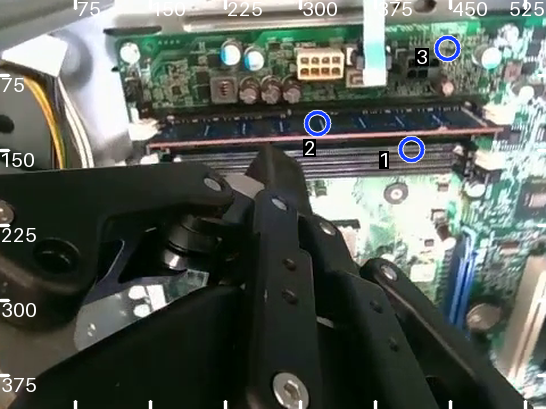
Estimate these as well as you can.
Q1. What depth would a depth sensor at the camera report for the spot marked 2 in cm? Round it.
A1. 18 cm.

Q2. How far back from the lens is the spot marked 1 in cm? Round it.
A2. 20 cm.

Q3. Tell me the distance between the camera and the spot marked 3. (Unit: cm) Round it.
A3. 19 cm.

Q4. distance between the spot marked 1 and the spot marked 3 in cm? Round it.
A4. 5 cm.

